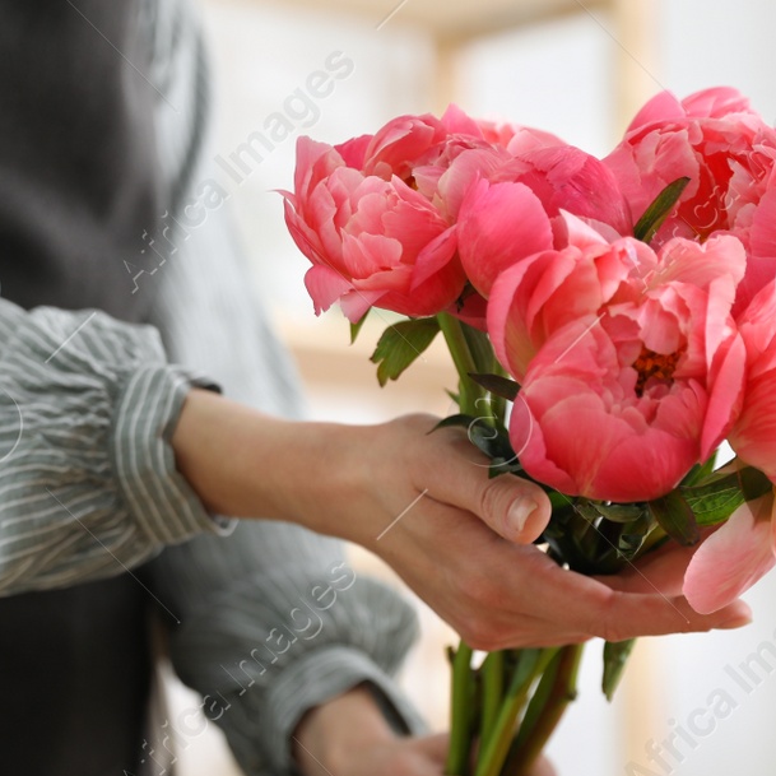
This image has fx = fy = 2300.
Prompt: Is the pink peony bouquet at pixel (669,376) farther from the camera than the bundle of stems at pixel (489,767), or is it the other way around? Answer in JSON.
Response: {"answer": "bundle of stems"}

